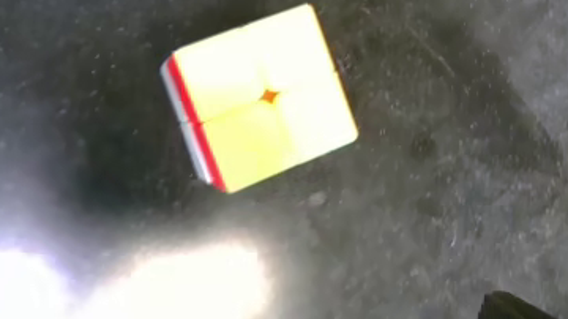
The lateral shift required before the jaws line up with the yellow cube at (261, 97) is 0.9 cm right.
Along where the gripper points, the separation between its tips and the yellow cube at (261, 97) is 8.5 cm.
